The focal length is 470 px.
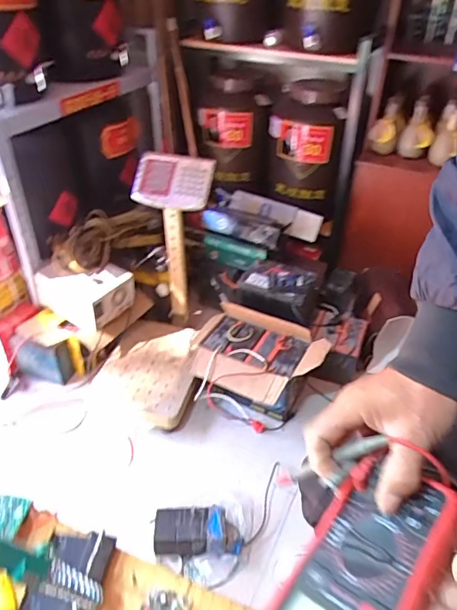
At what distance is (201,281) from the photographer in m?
1.864

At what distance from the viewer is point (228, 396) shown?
1.511m

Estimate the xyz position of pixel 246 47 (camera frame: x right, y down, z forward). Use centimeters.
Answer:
(6.1, -87.2, 160.5)

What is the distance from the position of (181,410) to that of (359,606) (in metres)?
1.133

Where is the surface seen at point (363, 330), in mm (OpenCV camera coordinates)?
(459, 88, 1613)

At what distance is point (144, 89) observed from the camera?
5.628ft

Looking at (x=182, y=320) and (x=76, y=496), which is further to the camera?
(x=182, y=320)

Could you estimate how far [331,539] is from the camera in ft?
1.230

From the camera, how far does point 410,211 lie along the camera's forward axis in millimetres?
1883

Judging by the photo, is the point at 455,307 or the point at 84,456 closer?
the point at 455,307

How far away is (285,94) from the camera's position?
5.739 feet

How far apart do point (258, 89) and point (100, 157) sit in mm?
656

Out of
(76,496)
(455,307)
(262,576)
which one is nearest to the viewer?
(455,307)

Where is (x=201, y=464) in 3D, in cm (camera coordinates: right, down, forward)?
(-8.0, 48.2, 143.3)

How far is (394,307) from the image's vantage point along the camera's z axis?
1.636m

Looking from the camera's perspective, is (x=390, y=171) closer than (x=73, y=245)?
No

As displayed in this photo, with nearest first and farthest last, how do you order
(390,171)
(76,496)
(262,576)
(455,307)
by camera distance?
(455,307), (262,576), (76,496), (390,171)

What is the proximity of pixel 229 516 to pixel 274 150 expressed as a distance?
1.279 meters

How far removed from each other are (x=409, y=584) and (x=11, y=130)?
135.9cm

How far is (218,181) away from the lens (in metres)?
1.923

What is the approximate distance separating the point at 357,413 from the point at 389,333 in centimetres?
126.6

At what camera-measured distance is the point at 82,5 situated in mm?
1393

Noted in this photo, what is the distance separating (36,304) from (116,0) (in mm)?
992
